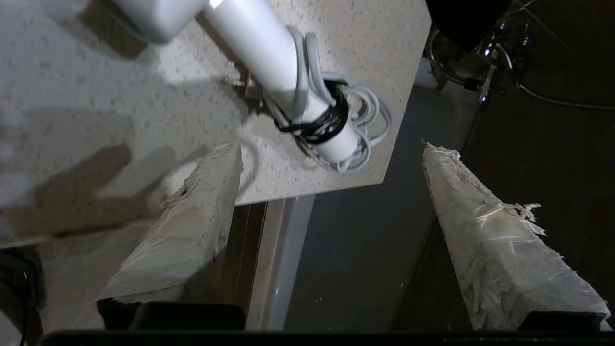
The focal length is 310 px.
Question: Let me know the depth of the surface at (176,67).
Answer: About 18.2 cm.

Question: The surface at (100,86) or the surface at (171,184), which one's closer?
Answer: The surface at (100,86) is nearer.

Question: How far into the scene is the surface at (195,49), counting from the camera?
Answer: It's roughly 18.6 cm from the lens.

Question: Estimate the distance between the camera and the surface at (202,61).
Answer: The surface at (202,61) sits about 19.1 cm away.

